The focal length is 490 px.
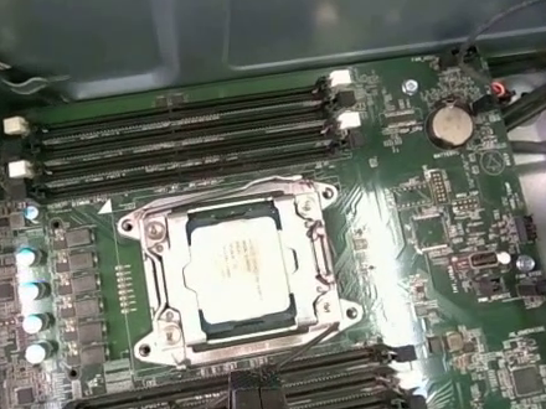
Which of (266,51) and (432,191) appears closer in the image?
(266,51)

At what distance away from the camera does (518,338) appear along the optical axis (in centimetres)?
23.8

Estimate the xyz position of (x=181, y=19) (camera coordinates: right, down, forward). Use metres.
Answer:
(-0.034, -0.070, 0.181)

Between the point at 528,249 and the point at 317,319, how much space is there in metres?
0.109

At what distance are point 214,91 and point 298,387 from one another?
141 millimetres

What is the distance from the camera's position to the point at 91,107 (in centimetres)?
22.6

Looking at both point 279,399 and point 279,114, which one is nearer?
point 279,399

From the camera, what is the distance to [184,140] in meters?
0.230

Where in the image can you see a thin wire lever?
[312,342]

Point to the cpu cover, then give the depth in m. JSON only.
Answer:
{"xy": [313, 254], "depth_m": 0.225}

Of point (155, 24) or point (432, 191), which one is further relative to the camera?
point (432, 191)

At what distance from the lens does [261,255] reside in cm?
21.9

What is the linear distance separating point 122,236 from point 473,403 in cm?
17.6

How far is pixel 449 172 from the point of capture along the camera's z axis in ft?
0.810

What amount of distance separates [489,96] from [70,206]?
0.672ft

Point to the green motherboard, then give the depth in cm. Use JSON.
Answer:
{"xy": [431, 268], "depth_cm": 23.8}

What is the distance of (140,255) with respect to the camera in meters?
0.219

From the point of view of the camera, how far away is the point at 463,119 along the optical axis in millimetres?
246

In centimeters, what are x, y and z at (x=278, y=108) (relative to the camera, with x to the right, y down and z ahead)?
(0.2, -4.6, 23.9)

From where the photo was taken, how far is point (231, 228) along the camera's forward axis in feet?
0.718
